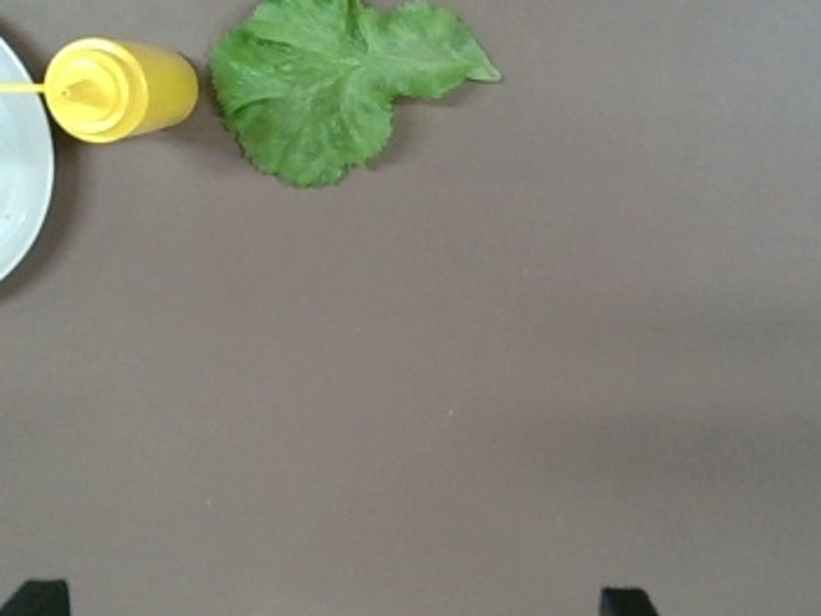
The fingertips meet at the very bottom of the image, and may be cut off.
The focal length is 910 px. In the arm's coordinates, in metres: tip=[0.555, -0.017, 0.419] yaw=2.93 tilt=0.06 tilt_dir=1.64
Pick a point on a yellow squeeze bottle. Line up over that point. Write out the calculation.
Yellow squeeze bottle: at (117, 87)
Going straight down, the gripper lands at: (367, 260)
Gap right in the image ≈ -0.108 m
Gap up in the image ≈ 0.105 m
Image right, in the arm's axes = (cos(yaw), sin(yaw)) = (cos(2.93), sin(2.93)) = (-0.978, 0.210)
Image up, in the arm's axes = (-sin(yaw), cos(yaw)) = (-0.210, -0.978)
Move = gap right × image right + gap up × image up = -0.108 × (-0.978, 0.210) + 0.105 × (-0.210, -0.978) = (0.084, -0.125) m
New position = tip + move = (0.555, -0.017) + (0.084, -0.125) = (0.639, -0.142) m
Length of the move = √(0.084² + (-0.125)²) = 0.151 m
Lined up before the move (within 0.02 m)? 0.151 ≥ 0.02, so no
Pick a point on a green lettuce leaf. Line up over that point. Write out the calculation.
Green lettuce leaf: at (330, 78)
Going straight down, the gripper lands at: (367, 260)
Gap right in the image ≈ -0.020 m
Gap up in the image ≈ 0.113 m
Image right, in the arm's axes = (cos(yaw), sin(yaw)) = (cos(2.93), sin(2.93)) = (-0.978, 0.210)
Image up, in the arm's axes = (-sin(yaw), cos(yaw)) = (-0.210, -0.978)
Move = gap right × image right + gap up × image up = -0.020 × (-0.978, 0.210) + 0.113 × (-0.210, -0.978) = (-0.004, -0.115) m
New position = tip + move = (0.555, -0.017) + (-0.004, -0.115) = (0.551, -0.132) m
Length of the move = √((-0.004)² + (-0.115)²) = 0.115 m
Lined up before the move (within 0.02 m)? 0.115 ≥ 0.02, so no
